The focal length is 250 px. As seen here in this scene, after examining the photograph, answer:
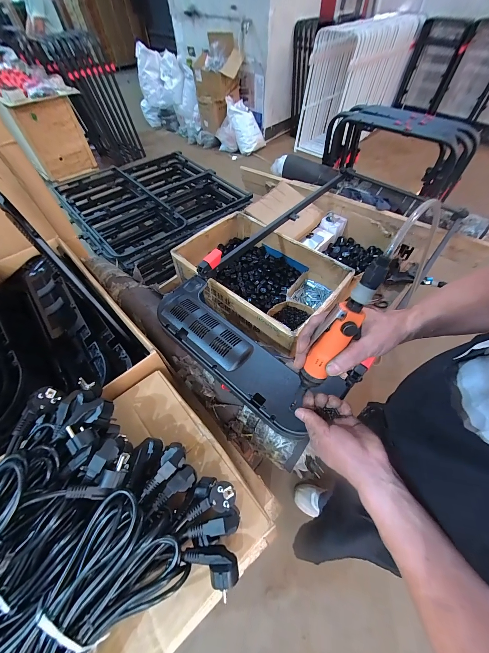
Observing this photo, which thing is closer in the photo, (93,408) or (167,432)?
(93,408)

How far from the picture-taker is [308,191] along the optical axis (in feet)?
3.581

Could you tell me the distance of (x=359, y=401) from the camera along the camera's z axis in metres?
0.569

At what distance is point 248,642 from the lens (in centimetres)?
92.0

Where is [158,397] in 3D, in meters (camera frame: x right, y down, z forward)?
(-0.166, 0.137, 0.495)

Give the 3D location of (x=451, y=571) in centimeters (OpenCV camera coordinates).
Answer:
(22.4, 26.4, 27.3)

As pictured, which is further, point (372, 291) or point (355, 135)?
point (355, 135)

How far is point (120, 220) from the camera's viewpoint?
1.821m

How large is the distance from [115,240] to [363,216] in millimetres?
1687

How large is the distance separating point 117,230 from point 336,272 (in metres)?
1.688

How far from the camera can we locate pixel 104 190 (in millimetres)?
2092

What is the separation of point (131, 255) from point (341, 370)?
4.705 ft

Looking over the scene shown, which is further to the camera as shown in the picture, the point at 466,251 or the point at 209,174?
the point at 209,174

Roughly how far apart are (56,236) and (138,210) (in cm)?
138.9

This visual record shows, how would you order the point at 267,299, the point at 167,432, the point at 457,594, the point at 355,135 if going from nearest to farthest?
1. the point at 457,594
2. the point at 167,432
3. the point at 267,299
4. the point at 355,135

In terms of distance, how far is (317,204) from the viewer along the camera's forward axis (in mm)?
1057

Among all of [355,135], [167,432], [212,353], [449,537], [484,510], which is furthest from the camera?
[355,135]

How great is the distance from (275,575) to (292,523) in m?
0.190

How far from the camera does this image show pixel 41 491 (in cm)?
32.5

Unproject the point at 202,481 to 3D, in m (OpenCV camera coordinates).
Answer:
(-0.066, 0.242, 0.399)

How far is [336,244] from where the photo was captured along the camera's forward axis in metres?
1.072

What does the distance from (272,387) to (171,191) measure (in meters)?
2.277

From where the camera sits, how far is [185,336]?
1.929 feet
